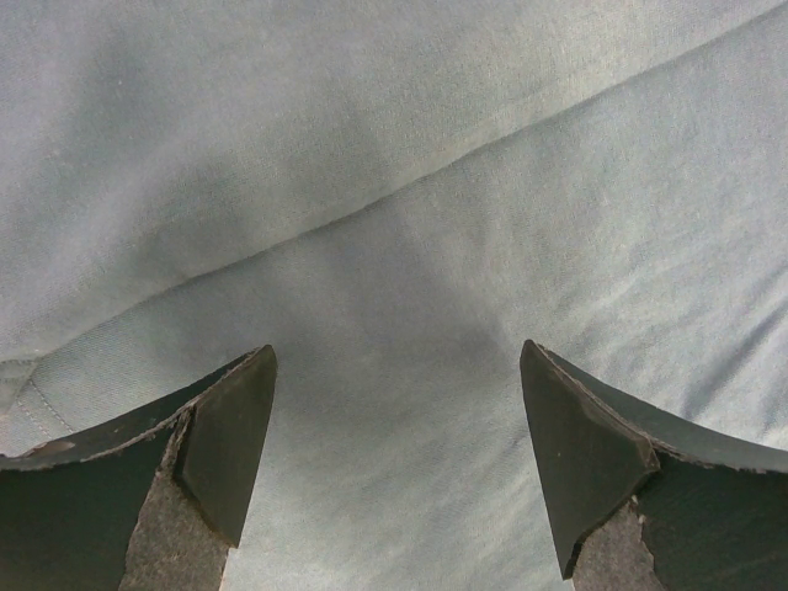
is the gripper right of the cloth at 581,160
nope
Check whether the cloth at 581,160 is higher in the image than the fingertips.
yep
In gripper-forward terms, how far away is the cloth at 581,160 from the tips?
4.9 cm
